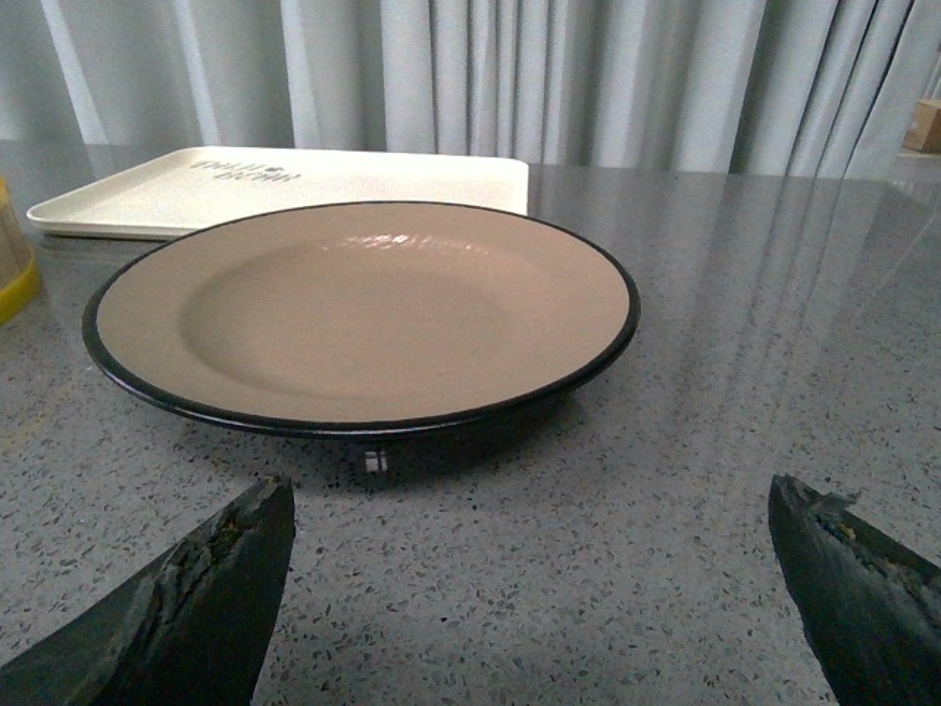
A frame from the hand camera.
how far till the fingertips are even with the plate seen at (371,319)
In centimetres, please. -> 17.7 centimetres
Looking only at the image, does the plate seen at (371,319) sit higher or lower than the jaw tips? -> Higher
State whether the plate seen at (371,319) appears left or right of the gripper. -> Left
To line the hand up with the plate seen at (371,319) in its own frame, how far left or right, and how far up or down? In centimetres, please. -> 5.6 centimetres to the left, 5.4 centimetres down
